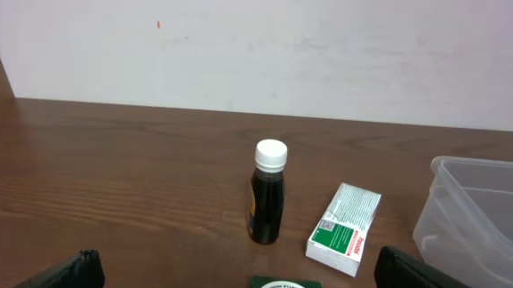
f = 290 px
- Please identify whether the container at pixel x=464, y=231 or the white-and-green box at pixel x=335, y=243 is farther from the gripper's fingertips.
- The container.
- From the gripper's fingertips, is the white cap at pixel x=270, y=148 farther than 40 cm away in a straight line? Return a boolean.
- False
